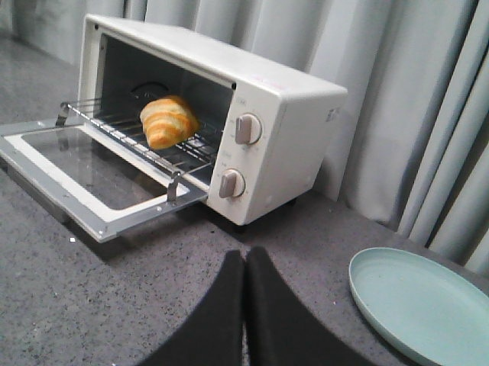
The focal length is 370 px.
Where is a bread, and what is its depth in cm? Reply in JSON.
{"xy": [169, 120], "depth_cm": 51.0}
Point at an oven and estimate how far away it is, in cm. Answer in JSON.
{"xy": [257, 110], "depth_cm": 42.3}
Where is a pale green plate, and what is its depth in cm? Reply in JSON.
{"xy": [429, 312], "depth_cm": 45.8}
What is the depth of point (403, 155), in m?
0.635
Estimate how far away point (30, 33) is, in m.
1.122
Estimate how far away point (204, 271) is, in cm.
42.1
